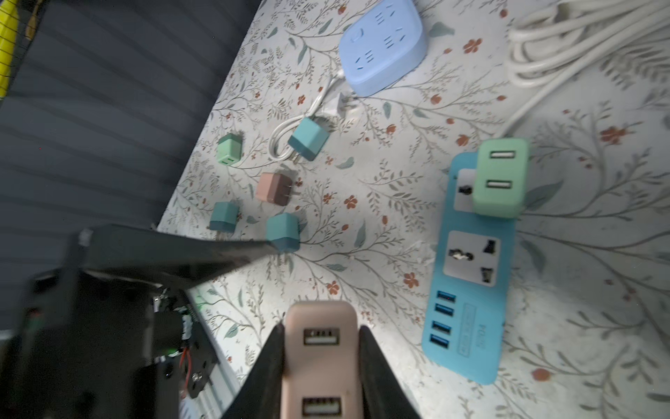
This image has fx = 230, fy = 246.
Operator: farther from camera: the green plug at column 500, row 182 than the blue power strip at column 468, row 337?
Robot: no
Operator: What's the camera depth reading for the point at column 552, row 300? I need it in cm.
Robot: Along the camera's viewing axis, the point at column 552, row 300 is 17.0 cm out.
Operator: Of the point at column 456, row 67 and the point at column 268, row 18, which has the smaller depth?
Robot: Between the point at column 456, row 67 and the point at column 268, row 18, the one closer to the camera is the point at column 456, row 67.
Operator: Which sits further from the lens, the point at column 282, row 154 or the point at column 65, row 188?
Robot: Of the two, the point at column 65, row 188 and the point at column 282, row 154, the farther is the point at column 65, row 188.
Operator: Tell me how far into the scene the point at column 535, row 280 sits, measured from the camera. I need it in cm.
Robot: The point at column 535, row 280 has a depth from the camera of 17.7 cm.
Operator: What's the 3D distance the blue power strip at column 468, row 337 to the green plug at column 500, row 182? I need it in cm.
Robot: The real-world distance between the blue power strip at column 468, row 337 and the green plug at column 500, row 182 is approximately 10.5 cm.
